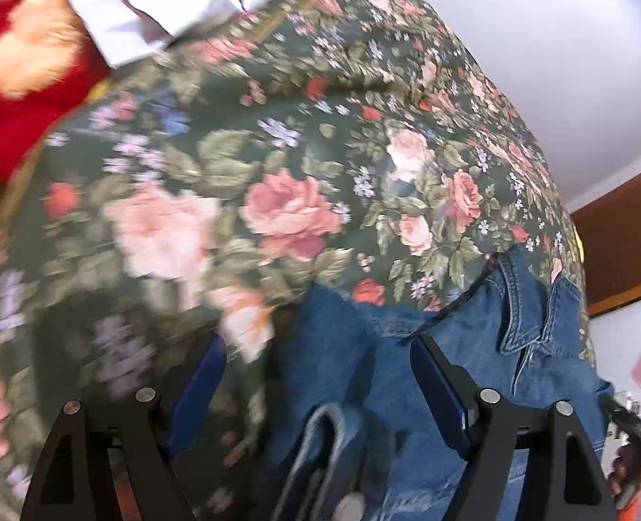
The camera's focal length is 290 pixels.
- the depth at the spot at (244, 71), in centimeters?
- 15.6 cm
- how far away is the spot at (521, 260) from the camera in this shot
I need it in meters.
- 0.221 m
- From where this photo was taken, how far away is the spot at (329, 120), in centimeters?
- 20.6 cm
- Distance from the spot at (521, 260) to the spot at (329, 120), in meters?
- 0.214 m
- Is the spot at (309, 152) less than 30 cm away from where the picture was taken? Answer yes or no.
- yes
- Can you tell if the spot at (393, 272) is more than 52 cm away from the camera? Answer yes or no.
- no
